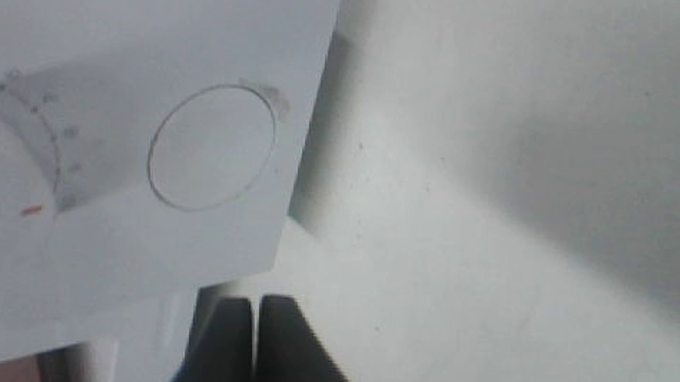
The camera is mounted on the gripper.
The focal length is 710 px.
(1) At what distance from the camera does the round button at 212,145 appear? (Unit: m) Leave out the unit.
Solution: 0.177
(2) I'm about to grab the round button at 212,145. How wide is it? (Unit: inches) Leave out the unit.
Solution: 1.4
